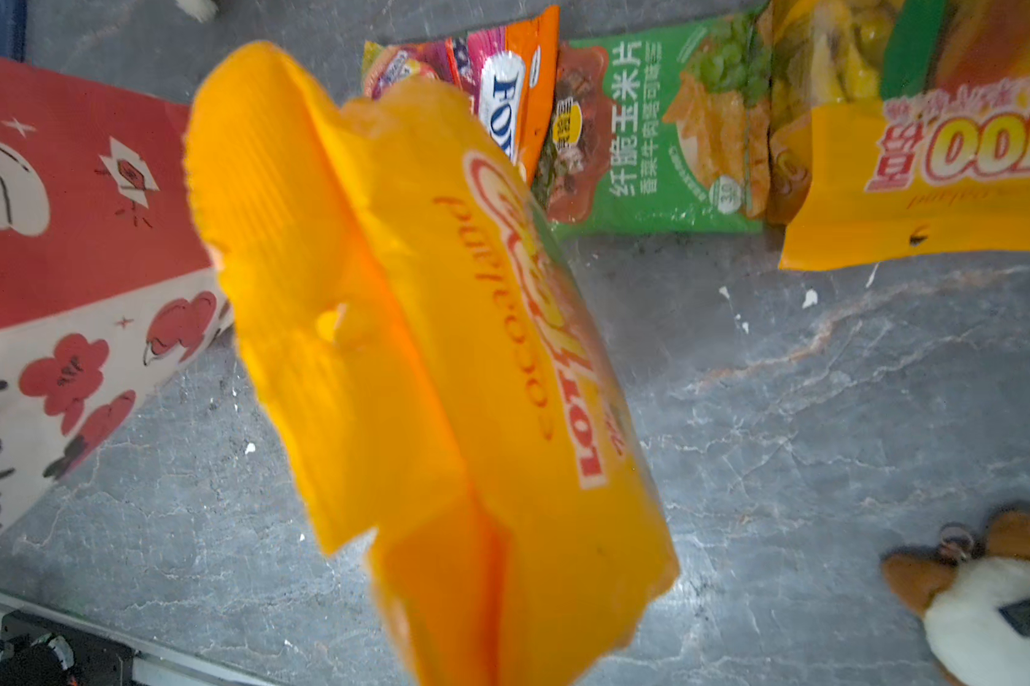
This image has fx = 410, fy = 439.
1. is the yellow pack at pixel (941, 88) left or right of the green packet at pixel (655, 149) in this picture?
right
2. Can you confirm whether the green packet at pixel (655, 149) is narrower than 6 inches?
yes
